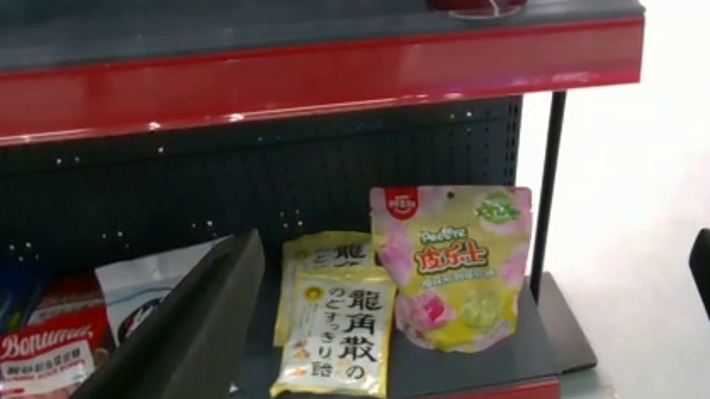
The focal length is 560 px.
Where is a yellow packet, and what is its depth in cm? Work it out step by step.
Pixel: (343, 296)
Opposite edges: (293, 329), (389, 337)
Span in pixels = sqrt((389 - 293)^2 + (337 - 329)^2) = 96 px
Physical span: about 11.9 cm
Distance = focal length * physical span / span in pixels = 560 * 11.9 / 96 = 69.4 cm
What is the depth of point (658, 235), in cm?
153.8
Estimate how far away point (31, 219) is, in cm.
73.3
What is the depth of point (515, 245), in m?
0.613
